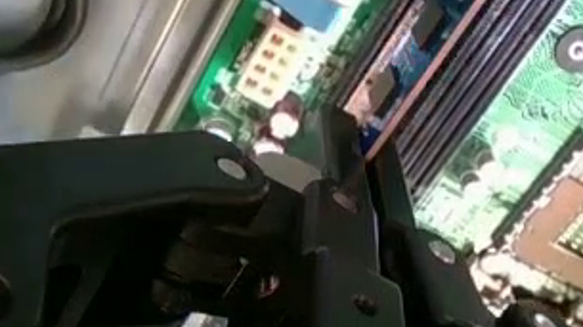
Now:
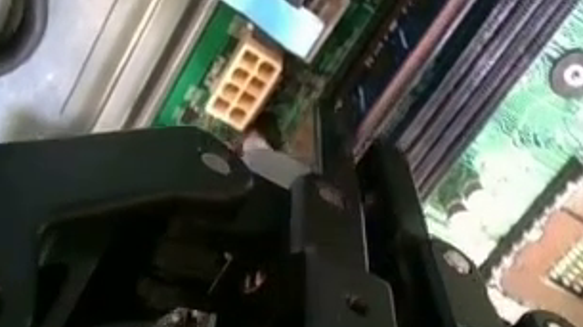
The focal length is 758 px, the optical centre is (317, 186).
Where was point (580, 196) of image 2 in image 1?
out of view
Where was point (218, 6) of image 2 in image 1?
out of view
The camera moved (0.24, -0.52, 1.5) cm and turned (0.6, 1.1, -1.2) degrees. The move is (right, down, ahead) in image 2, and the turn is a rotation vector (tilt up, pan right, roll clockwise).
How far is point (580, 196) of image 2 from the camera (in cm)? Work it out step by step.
In image 1: out of view, so can't triangulate
Depth ≈ 19.4 cm
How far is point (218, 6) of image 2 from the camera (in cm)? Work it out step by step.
In image 1: out of view, so can't triangulate
Depth ≈ 17.1 cm
